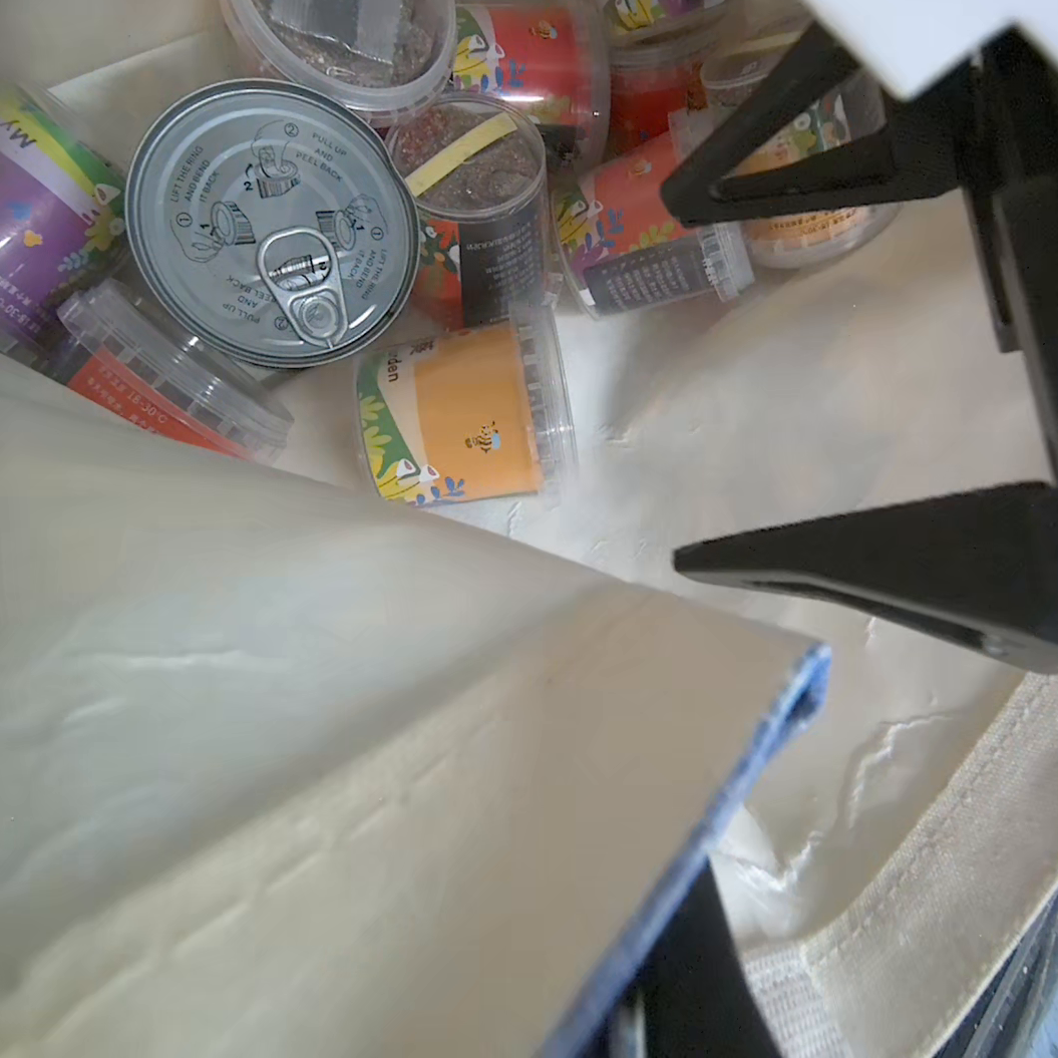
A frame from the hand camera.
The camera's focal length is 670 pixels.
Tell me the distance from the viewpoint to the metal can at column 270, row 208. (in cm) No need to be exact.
19 cm
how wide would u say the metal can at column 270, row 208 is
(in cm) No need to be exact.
7 cm
